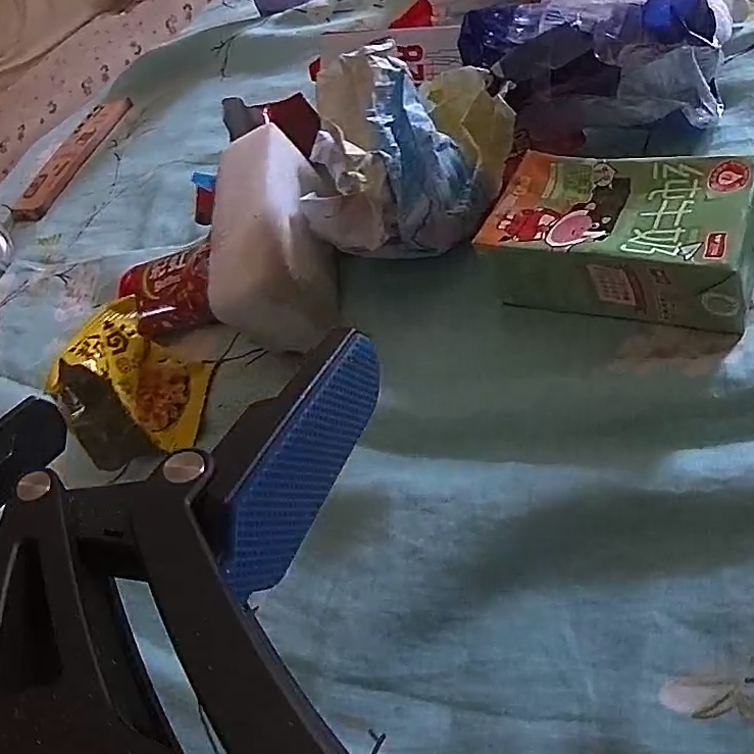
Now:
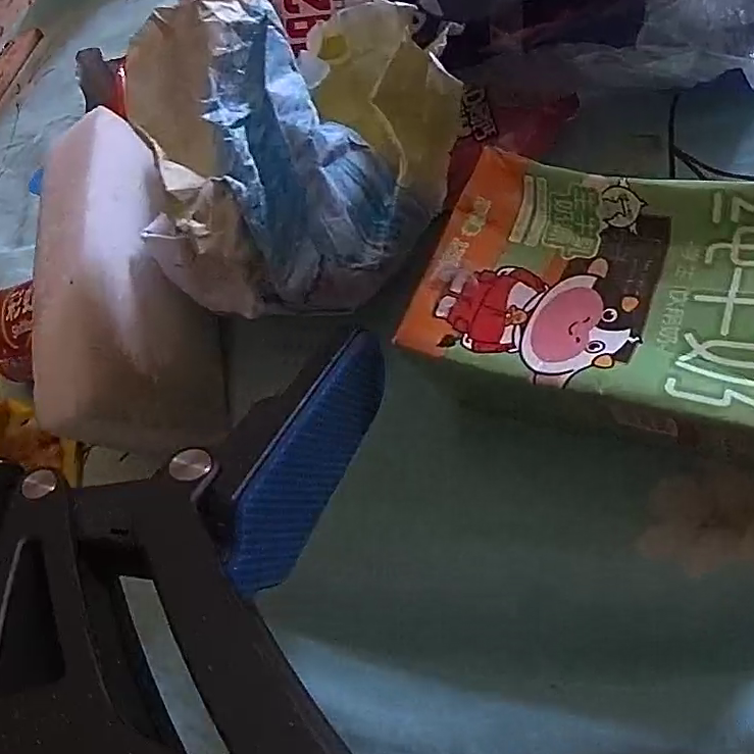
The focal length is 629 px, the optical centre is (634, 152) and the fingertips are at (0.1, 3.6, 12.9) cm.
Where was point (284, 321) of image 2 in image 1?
[385, 270]
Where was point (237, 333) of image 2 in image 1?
[349, 269]
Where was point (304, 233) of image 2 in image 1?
[421, 189]
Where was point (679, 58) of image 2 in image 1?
[644, 104]
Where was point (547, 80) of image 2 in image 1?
[564, 119]
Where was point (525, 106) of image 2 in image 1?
[550, 139]
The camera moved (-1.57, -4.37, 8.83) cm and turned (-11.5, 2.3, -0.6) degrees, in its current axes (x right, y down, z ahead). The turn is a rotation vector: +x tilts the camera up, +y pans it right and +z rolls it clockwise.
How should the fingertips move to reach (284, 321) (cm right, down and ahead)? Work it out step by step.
In image 1: (385, 270)
Lens distortion: noticeable, but triangulation still works here
With the camera's turn undone = (385, 270) rotated by (11.5, -2.3, 0.6) degrees = (359, 141)
Shift in y = 141 - 321 = -180 px
Pixels from centre = 141 - 152 = -11 px
Depth = (focal length · move down - pixels from centre · move ahead) / shift = (629 · (-4.37) - (-11) · 8.83) / (-180) = (-2748.73 - (-97.13)) / (-180) = -2651.6 / (-180) = 14.7 cm
Right of the camera ≈ -9.5 cm
Down from the camera ≈ 4.6 cm
From the fingertips = (right, down, depth) - fingertips = (-9.5, 4.6, 14.7) - (0.1, 3.6, 12.9) = (-9.6, 1.0, 1.8) cm
Between the fingers? no
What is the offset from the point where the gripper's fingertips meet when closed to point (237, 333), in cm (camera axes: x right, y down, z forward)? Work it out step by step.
In image 1: (349, 269)
Lens distortion: too large to triangulate
Depth by eye ≈ 13.9 cm
Right of the camera ≈ -10.7 cm
Down from the camera ≈ 4.8 cm
From the fingertips = (right, down, depth) - fingertips = (-10.7, 4.8, 13.9) - (0.1, 3.6, 12.9) = (-10.8, 1.2, 1.0) cm
Between the fingers? no
